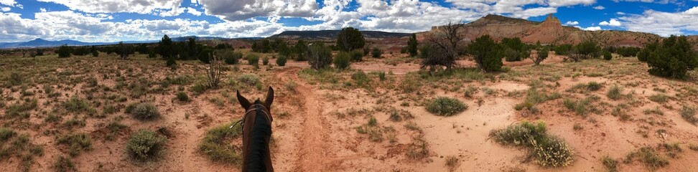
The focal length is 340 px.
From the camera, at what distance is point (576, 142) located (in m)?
7.99

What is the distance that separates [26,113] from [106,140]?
2.97 m

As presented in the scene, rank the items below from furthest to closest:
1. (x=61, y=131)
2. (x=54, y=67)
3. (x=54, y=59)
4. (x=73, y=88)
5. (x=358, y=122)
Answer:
1. (x=54, y=59)
2. (x=54, y=67)
3. (x=73, y=88)
4. (x=358, y=122)
5. (x=61, y=131)

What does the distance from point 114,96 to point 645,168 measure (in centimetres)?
1449

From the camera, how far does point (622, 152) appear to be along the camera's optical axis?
24.2 ft

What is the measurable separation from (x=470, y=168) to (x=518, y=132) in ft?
5.56

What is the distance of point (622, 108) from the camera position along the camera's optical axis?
970cm

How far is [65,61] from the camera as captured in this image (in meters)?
23.7

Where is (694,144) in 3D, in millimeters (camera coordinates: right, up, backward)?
(7348, -1246, -7340)

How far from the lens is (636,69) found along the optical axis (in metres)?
19.3

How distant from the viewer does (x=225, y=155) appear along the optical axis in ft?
25.8

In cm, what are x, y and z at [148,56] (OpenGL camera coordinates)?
(-1978, 287, -3397)

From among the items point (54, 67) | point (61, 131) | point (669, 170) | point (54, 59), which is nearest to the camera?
point (669, 170)

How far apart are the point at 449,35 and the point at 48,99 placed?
68.9ft

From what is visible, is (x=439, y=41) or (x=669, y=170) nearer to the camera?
(x=669, y=170)

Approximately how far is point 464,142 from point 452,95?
5.08 meters

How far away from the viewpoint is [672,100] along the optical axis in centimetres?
1059

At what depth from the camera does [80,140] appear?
7539 millimetres

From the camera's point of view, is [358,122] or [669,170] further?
[358,122]

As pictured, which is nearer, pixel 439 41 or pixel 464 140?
pixel 464 140

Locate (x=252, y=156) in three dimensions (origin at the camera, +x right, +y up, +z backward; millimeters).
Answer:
(-611, -448, -2182)

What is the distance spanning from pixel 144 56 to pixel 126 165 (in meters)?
32.3

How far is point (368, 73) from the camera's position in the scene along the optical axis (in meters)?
22.1
